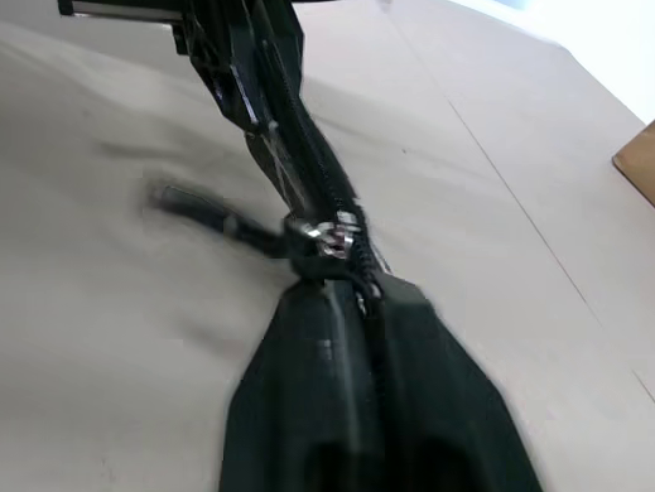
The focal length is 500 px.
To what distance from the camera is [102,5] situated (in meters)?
0.172

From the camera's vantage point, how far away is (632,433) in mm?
274

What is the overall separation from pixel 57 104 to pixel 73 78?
2.7 cm

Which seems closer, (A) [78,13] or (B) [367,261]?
(B) [367,261]

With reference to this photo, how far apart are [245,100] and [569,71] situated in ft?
2.457

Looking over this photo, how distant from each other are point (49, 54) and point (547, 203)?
0.374m

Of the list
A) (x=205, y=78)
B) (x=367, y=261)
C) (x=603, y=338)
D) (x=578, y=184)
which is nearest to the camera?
(x=367, y=261)

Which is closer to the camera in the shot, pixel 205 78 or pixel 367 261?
pixel 367 261

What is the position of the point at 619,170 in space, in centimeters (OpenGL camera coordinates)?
(31.2, 8.0, -54.7)

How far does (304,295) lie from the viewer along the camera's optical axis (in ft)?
0.261

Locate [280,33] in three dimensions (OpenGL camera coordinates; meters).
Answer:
(-0.015, 0.066, -0.154)

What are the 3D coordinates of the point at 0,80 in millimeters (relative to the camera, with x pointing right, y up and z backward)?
(-172, 87, -249)

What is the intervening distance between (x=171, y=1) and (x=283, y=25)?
0.054 metres

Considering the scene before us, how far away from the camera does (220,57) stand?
5.78 inches

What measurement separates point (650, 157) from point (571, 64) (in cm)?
30.9

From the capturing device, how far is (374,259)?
0.092 metres

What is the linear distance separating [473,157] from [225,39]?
0.308m

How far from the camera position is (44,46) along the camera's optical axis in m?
0.282

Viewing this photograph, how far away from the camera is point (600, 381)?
11.47 inches

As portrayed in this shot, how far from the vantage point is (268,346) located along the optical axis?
0.071 m

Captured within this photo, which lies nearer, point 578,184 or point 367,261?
point 367,261

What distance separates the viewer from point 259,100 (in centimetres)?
13.6

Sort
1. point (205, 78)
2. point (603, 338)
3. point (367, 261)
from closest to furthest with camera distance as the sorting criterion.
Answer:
1. point (367, 261)
2. point (205, 78)
3. point (603, 338)
